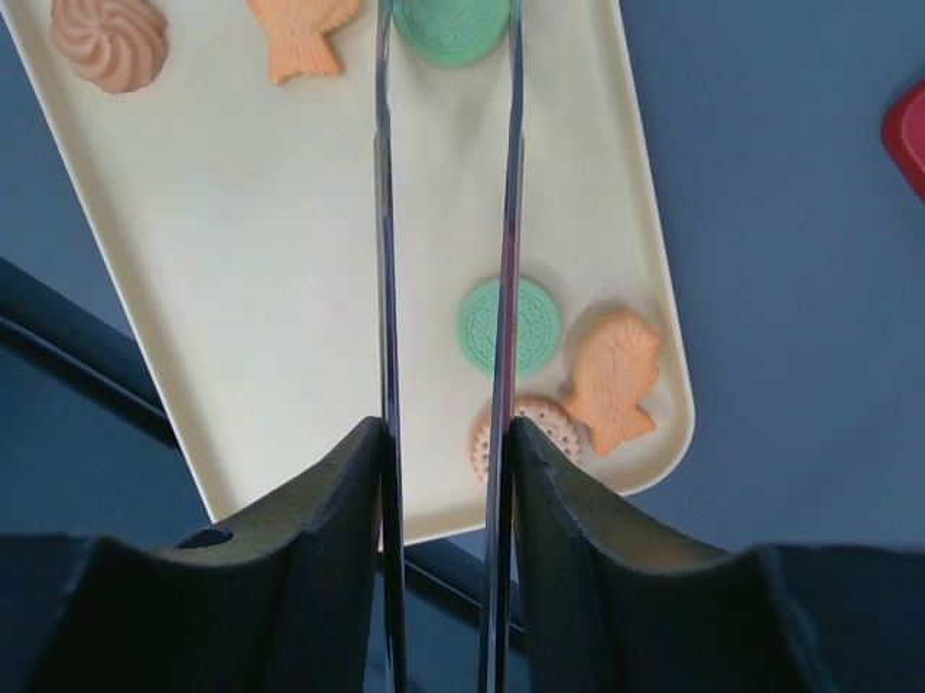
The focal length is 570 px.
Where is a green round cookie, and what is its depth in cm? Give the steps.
Position in the image: (451, 32)
Edges: (401, 33), (503, 33)
Size in the image = 503 − 401 = 102 px
Physical size ≈ 3.8 cm
Distance from the camera = focal length × physical size ÷ size in the image = 570 × 3.8 ÷ 102 = 21.2 cm
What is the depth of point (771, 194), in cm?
22.9
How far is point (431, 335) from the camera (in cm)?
24.6
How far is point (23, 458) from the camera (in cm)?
26.7
